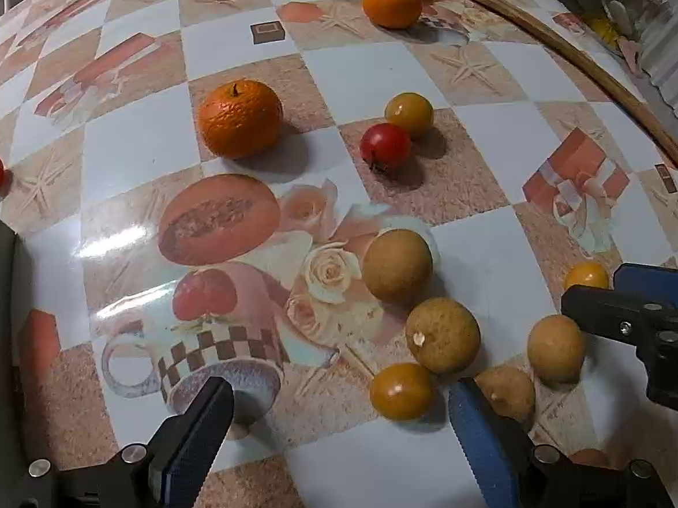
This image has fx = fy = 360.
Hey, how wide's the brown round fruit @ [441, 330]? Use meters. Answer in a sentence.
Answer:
The physical width of the brown round fruit @ [441, 330] comes out to 0.024 meters.
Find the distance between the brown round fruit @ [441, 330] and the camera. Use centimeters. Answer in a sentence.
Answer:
The brown round fruit @ [441, 330] sits 11.3 centimeters from the camera.
